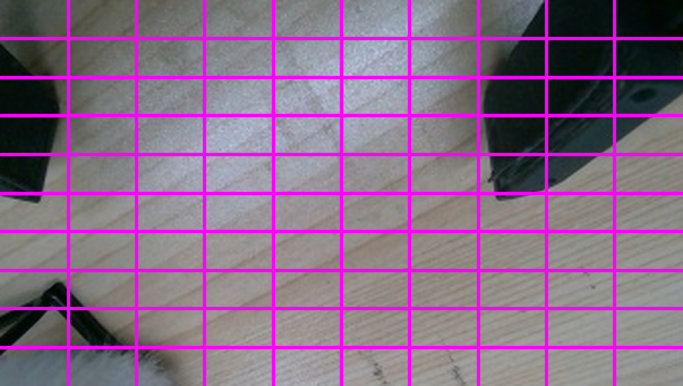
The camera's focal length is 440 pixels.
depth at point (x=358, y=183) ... 10.7 cm
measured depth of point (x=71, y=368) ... 11.6 cm
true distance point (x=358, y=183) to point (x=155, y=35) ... 5.5 cm
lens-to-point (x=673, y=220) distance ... 11.8 cm
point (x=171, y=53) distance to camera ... 9.2 cm
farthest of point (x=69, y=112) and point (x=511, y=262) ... point (x=511, y=262)
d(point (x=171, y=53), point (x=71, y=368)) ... 9.1 cm
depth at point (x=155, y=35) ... 9.0 cm
